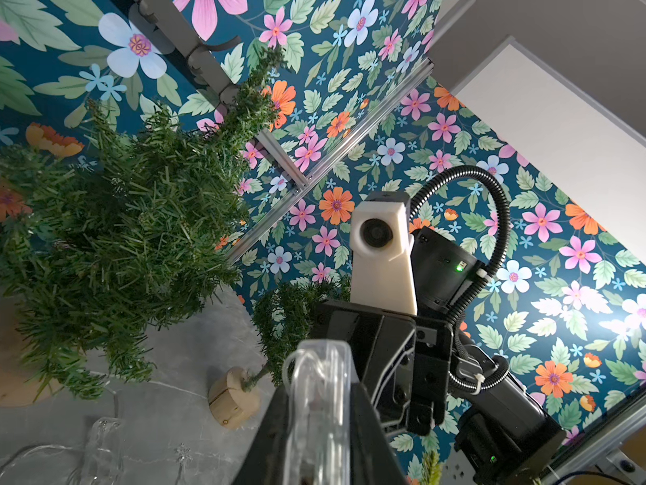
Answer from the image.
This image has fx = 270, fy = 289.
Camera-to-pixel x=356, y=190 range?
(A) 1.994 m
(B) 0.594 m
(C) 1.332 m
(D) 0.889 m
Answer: D
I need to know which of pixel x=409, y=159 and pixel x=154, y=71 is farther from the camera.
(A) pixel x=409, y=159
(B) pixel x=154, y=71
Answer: A
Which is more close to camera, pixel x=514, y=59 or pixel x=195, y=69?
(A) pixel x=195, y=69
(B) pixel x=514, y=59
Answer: A
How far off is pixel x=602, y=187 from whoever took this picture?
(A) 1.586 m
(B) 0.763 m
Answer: B
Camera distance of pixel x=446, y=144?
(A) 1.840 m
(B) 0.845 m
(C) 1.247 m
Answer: B
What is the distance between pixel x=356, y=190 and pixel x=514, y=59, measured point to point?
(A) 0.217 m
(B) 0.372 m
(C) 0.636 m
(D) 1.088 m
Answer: C
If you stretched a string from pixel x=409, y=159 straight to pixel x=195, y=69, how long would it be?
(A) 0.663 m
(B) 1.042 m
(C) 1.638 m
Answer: A
